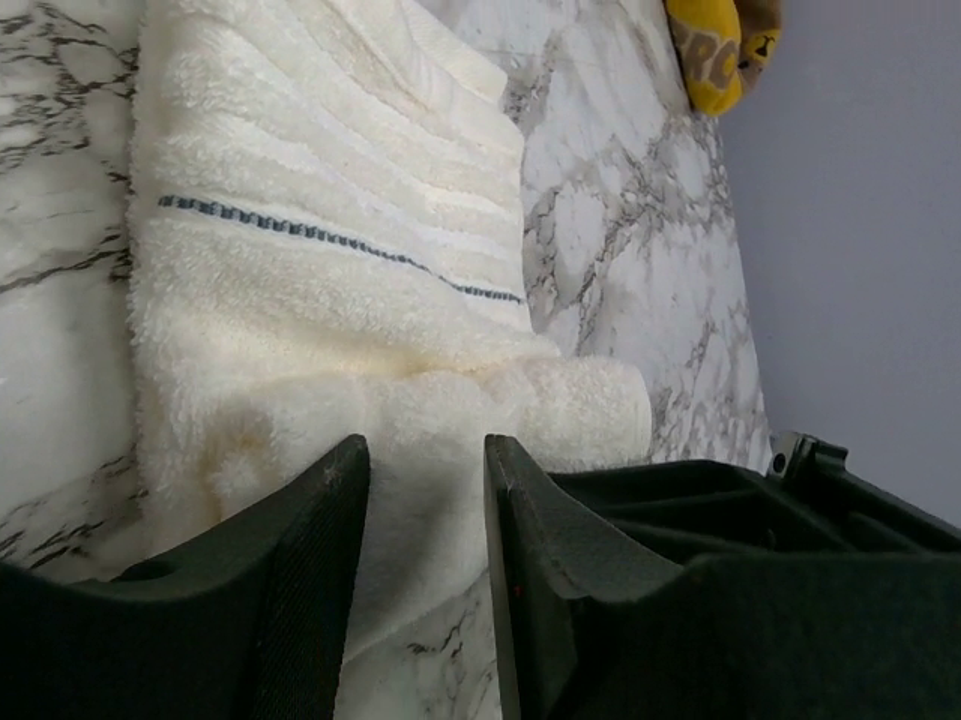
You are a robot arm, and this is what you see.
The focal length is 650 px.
TCP to the cream-white terry cloth towel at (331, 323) along tool axis:
2.1 cm
left or right from the gripper to the cream-white terry cloth towel:
left
